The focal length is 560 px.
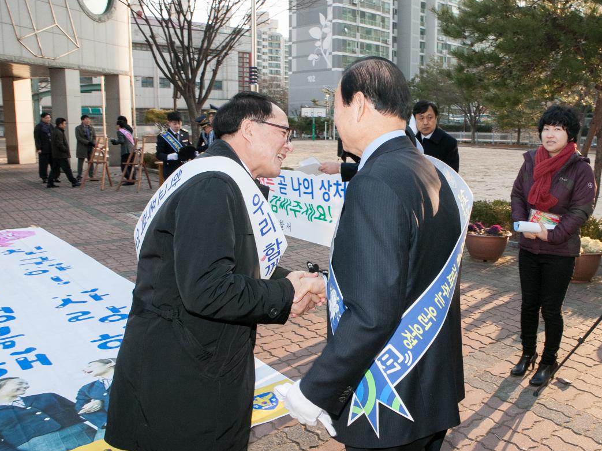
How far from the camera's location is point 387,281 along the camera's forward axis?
1.52 meters

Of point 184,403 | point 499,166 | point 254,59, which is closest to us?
point 184,403

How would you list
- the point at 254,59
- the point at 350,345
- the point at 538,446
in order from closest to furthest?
the point at 350,345 < the point at 538,446 < the point at 254,59

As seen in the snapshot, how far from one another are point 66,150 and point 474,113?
42379 millimetres

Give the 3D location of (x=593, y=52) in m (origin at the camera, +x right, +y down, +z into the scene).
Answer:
(3.71, -2.20, 7.01)

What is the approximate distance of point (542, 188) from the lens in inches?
156

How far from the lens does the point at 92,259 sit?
765cm

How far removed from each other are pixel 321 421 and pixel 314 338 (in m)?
3.39

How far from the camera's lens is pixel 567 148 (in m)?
3.85

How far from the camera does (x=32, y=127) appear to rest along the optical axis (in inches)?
894

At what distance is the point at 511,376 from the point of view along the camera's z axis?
4.26 meters

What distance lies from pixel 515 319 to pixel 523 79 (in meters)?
3.91

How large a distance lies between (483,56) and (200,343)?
7.14m

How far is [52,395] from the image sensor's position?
389 centimetres

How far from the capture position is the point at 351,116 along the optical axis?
1778 millimetres

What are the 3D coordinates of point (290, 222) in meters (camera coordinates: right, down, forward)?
(-0.12, -0.03, 6.79)

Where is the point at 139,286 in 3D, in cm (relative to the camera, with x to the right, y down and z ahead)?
(-57, 22, 205)

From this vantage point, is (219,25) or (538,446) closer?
(538,446)

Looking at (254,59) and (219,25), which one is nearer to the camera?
(219,25)

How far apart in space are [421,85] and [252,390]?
2209 inches

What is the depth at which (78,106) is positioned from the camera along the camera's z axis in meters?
19.6

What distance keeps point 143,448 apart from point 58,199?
41.0ft
